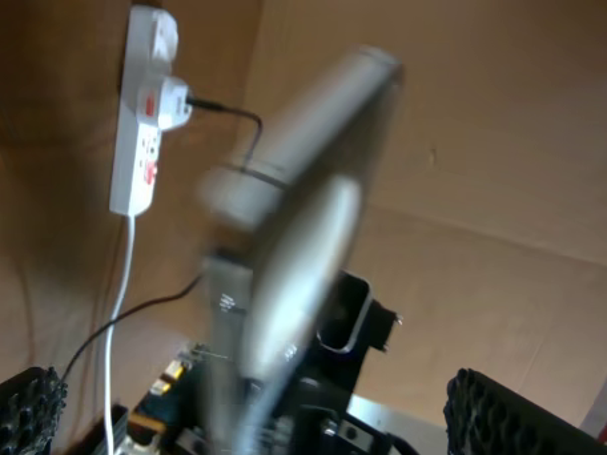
- What's the left-right separation from the fingertips to the white adapter at x=153, y=92? Reply in plain English.
- The arm's lateral step to align the jaws with the white adapter at x=153, y=92 is 0.095 m left.
- How far to go forward till I'm level with the white adapter at x=153, y=92? Reply in plain English.
- Looking down the gripper's axis, the fingertips are behind the white adapter at x=153, y=92 by 0.350 m.
- The white adapter at x=153, y=92: how far above or below the gripper axis, as the wrist camera sees it? Reply in plain English.
- The gripper's vertical error to the white adapter at x=153, y=92, expressed in its own frame, is 0.019 m up.
